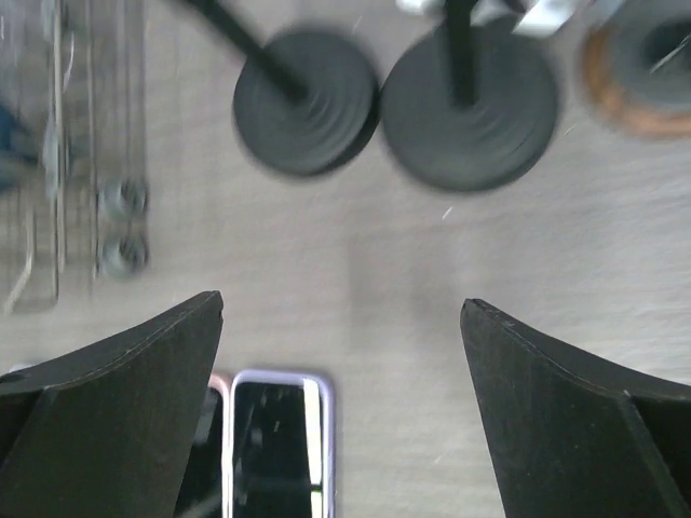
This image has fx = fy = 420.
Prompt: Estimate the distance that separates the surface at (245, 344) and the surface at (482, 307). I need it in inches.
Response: 8.6

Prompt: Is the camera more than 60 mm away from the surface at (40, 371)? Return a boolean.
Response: True

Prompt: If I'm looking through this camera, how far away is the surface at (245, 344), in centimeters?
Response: 31.1

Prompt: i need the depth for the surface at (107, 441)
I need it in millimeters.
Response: 80

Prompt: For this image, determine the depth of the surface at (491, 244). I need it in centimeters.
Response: 26.3

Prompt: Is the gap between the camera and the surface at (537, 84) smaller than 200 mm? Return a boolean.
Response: False

